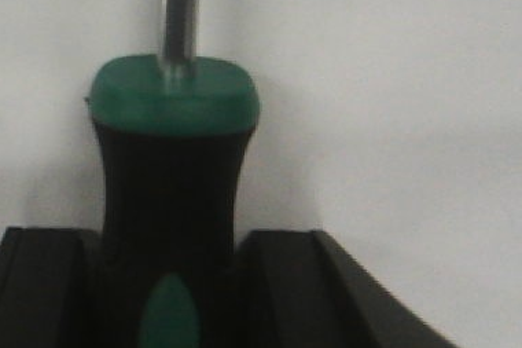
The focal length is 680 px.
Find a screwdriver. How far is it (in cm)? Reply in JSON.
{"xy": [175, 112], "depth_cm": 9.1}
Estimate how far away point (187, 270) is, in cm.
10.0
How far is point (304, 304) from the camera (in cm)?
8.9
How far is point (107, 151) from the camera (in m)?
0.097
